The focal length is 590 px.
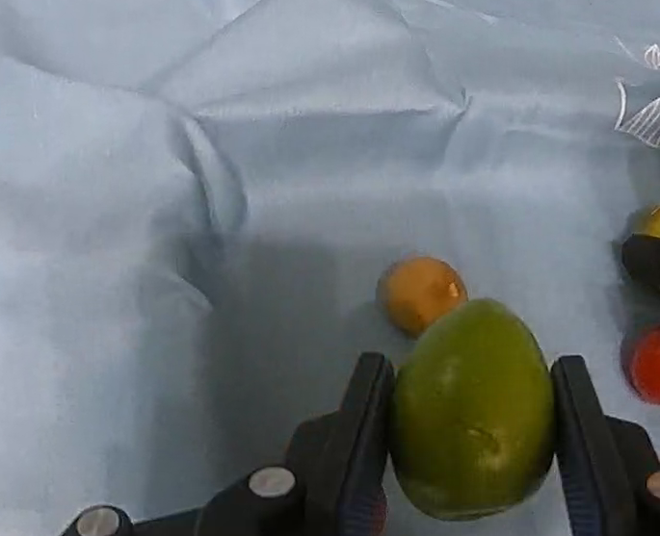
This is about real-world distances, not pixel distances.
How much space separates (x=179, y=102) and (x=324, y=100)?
0.055 m

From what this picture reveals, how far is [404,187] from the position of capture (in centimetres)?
23.1

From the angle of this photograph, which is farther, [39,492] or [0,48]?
[0,48]

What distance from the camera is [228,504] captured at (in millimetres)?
80

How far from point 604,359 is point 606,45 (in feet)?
0.715

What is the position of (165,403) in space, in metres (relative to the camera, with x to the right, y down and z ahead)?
(-0.045, 0.036, 0.152)

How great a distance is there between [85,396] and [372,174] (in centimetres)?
13.4

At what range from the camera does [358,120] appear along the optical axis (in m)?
0.218

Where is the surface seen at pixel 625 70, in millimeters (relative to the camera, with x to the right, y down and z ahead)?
(171, -118, 304)

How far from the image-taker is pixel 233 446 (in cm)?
14.9

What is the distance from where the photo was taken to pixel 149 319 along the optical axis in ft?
0.527

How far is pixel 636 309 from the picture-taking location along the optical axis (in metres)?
0.219

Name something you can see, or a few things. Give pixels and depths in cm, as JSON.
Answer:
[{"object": "green fruit", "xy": [473, 414], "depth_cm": 9.9}]

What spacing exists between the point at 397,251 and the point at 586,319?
78 mm

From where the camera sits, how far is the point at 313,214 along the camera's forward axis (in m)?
0.222

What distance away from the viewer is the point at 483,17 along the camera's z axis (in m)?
0.304

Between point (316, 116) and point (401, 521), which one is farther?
point (316, 116)
